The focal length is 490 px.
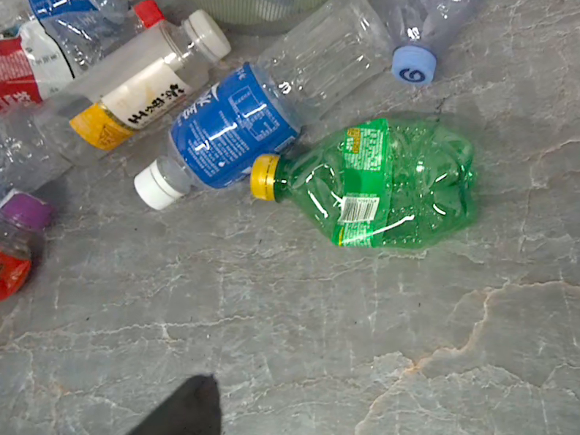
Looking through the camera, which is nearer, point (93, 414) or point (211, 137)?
point (211, 137)

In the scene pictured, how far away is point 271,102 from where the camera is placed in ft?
1.17

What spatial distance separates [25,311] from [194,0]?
265 mm

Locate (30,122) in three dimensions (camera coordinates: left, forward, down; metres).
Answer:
(0.192, 0.443, -0.074)

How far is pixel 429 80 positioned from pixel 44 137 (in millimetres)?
298

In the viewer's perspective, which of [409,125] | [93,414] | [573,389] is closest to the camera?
[573,389]

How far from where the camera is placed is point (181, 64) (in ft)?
1.38

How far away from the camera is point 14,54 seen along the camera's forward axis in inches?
18.45

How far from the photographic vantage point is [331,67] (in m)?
0.36

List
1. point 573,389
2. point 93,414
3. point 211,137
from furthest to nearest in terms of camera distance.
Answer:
point 93,414 > point 211,137 > point 573,389

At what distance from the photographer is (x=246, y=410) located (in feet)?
1.22

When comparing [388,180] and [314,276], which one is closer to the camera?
[388,180]

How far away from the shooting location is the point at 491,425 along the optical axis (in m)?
0.30

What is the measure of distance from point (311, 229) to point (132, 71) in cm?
18.5

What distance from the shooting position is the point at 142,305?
42.9 centimetres

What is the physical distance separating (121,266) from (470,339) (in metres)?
0.28

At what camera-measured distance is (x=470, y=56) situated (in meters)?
0.35

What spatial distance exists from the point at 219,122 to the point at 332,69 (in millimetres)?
87

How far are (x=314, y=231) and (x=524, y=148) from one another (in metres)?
0.17

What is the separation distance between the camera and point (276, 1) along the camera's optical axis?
0.40 meters

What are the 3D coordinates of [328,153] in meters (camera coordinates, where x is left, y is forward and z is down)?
(-0.027, 0.339, -0.041)

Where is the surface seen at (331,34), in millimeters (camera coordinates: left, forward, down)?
(-29, 349, -124)

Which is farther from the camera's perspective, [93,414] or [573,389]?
[93,414]
